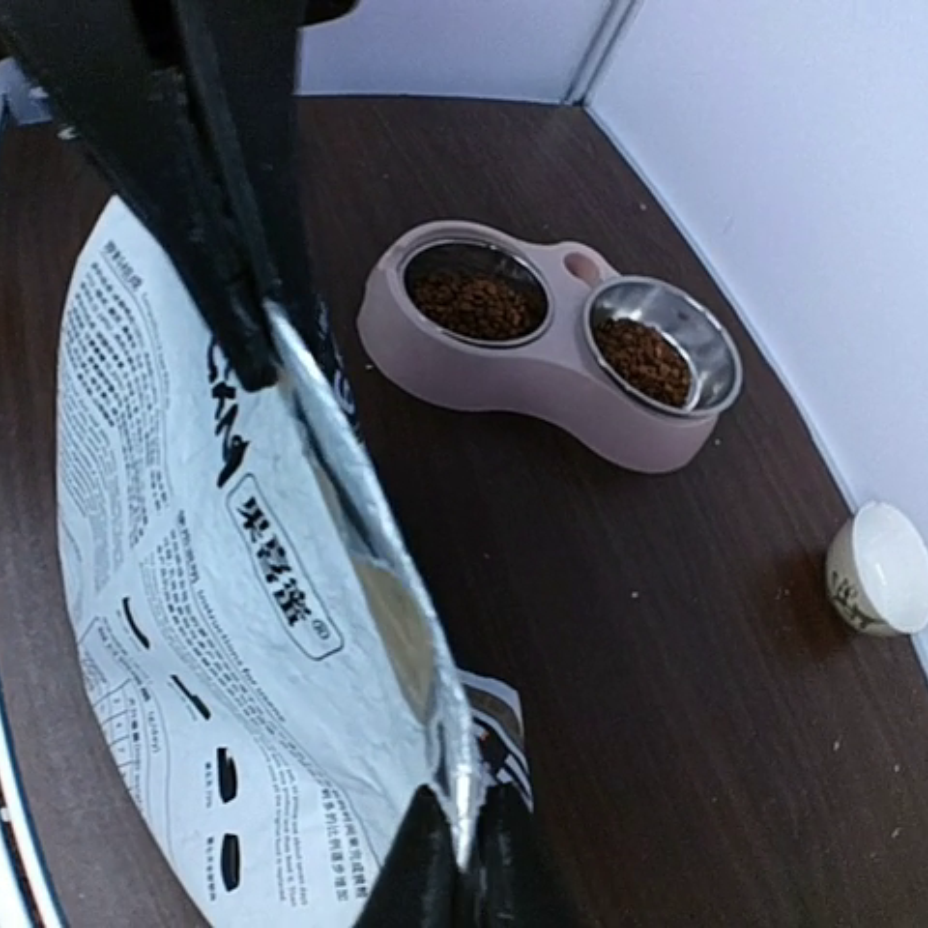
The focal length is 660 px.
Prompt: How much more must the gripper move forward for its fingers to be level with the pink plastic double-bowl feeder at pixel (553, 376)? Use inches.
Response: 15.3 in from the fingertips.

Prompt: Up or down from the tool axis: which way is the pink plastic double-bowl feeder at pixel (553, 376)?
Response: Go down.

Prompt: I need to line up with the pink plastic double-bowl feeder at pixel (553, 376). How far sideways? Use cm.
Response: From here, 6.6 cm to the right.

